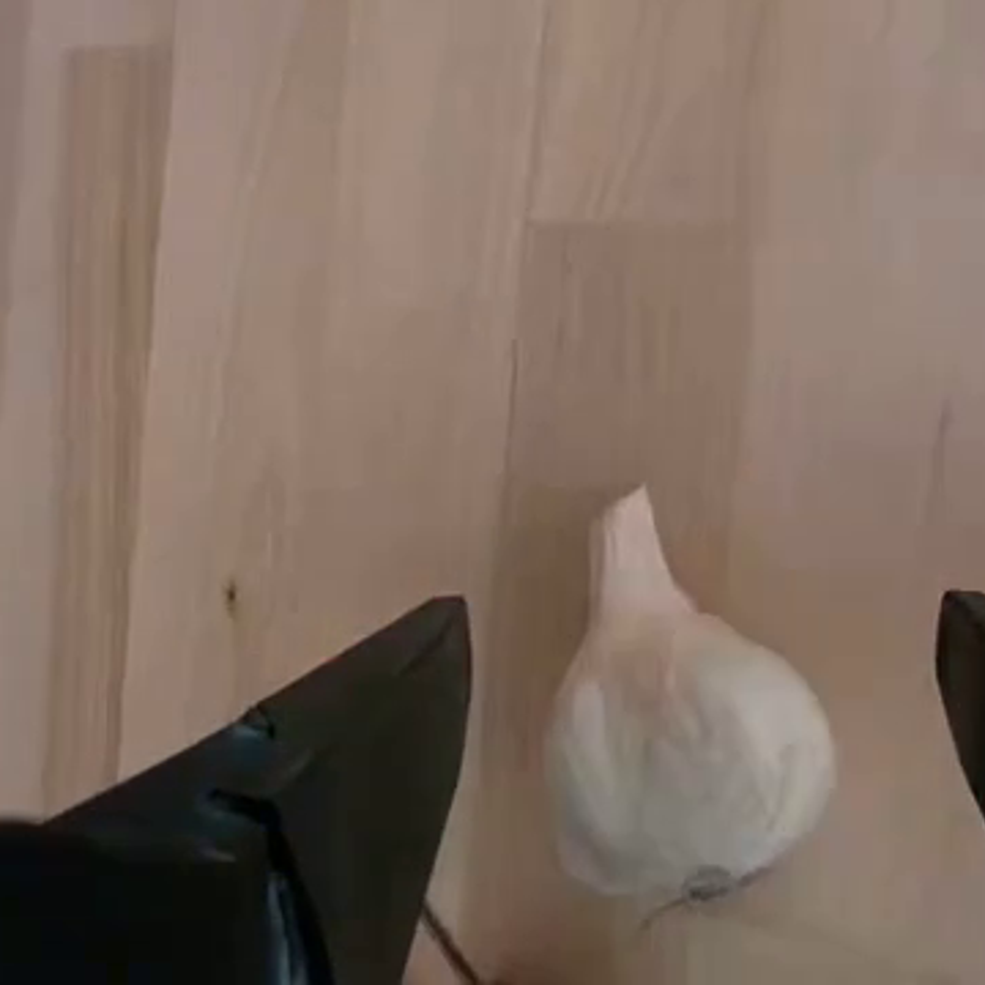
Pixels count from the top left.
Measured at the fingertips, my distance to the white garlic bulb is 0.025 m.
